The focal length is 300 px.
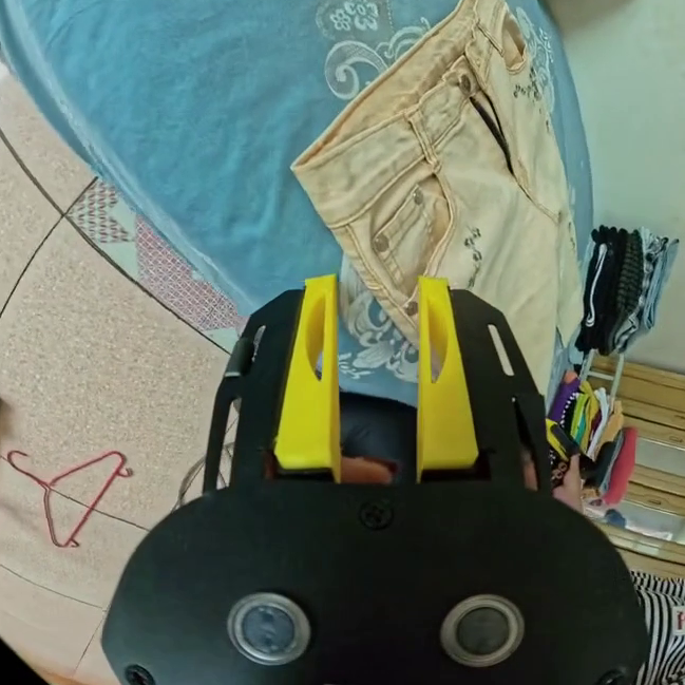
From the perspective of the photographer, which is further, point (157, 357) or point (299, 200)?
point (157, 357)

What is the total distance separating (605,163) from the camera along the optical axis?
0.772m

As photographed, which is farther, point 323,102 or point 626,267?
point 626,267

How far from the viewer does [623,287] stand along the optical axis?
0.846 m

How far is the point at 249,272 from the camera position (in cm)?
24.0

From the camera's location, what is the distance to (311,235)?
234 mm

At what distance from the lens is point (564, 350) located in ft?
3.437

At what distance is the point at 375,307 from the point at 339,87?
20.9 centimetres

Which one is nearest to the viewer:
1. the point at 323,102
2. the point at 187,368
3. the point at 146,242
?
the point at 323,102

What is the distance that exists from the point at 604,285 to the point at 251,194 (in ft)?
4.491

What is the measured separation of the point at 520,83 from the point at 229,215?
556 mm

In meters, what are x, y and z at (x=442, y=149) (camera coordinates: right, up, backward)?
(0.106, 0.207, -0.264)

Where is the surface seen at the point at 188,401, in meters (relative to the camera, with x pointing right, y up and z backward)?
(-0.501, -0.204, -0.907)

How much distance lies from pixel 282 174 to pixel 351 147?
6.4 centimetres

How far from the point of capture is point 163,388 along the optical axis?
84.5cm

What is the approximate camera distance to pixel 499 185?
1.099 feet

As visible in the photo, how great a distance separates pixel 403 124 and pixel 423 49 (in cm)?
12.1

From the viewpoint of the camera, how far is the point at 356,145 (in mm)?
211

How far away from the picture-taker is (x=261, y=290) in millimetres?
253

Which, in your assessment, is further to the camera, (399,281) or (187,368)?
(187,368)

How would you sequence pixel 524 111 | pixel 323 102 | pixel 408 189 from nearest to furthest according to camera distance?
pixel 323 102 < pixel 408 189 < pixel 524 111

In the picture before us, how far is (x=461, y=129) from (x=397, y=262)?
0.642 ft

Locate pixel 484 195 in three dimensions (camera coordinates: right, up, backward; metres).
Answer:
(0.182, 0.184, -0.320)
